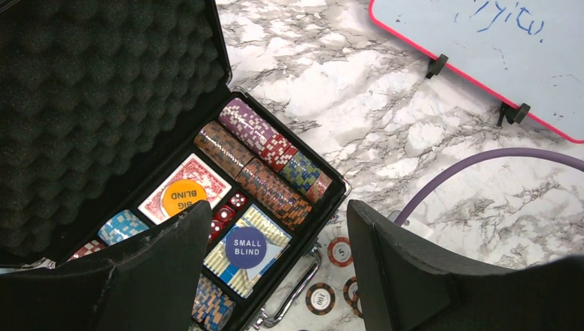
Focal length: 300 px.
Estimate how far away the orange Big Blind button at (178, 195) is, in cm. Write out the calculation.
Real size ≈ 4.6 cm
Edge pixels: (163, 204), (199, 185)
Apparent size = √((199 - 163)² + (204 - 185)²) = 41 px
Depth = focal length × real size / apparent size = 300 × 4.6 / 41 = 33.7 cm
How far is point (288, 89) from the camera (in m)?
0.439
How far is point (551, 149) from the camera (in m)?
0.522
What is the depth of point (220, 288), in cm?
34.4
